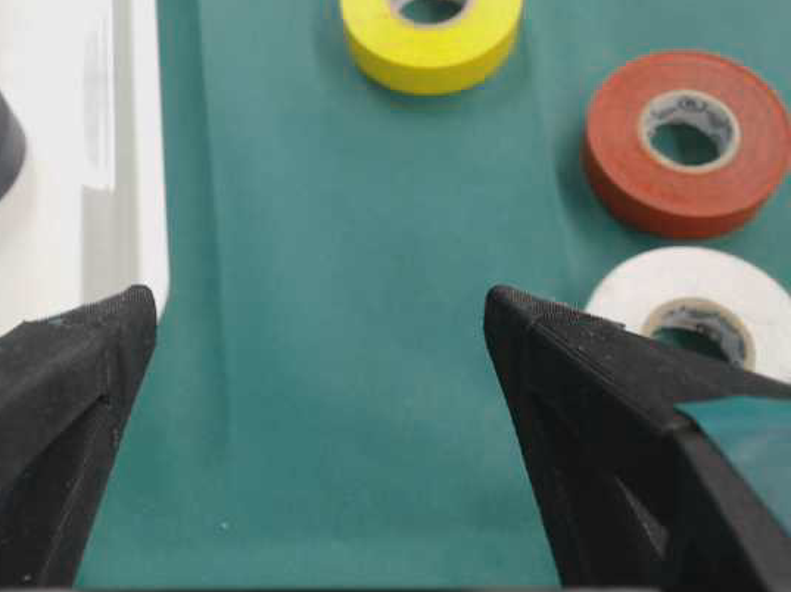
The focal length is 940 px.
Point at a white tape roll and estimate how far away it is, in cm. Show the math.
Position in the image: (707, 292)
Opposite edges: (692, 331), (718, 252)
Size in pixels = √((718 − 692)² + (331 − 252)²) = 83 px
Actual size ≈ 2.9 cm
Distance from the camera = focal length × actual size ÷ size in pixels = 940 × 2.9 ÷ 83 = 32.8 cm
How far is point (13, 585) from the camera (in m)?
0.122
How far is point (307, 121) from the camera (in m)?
0.388
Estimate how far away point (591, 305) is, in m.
0.322
